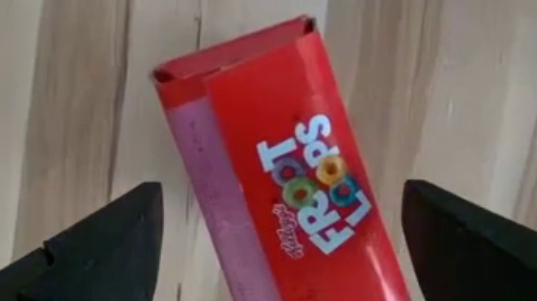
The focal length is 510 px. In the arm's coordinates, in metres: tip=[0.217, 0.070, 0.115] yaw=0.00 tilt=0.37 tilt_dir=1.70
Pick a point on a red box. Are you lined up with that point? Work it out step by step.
Red box: at (253, 105)
Spot straight below the gripper: (287, 199)
Offset right in the image ≈ -0.007 m
Offset up in the image ≈ 0.020 m
Image right, in the arm's axes = (cos(yaw), sin(yaw)) = (cos(0.00), sin(0.00)) = (1.000, 0.000)
Image up, in the arm's axes = (-sin(yaw), cos(yaw)) = (0.000, 1.000)
Move = offset right · image right + offset up · image up = -0.007 · (1.000, 0.000) + 0.020 · (0.000, 1.000) = (-0.007, 0.020) m
New position = tip + move = (0.217, 0.070) + (-0.007, 0.020) = (0.210, 0.090) m
Length of the move = √((-0.007)² + 0.020²) = 0.021 m
Lined up (within 0.02 m)? 0.021 ≥ 0.02, so no
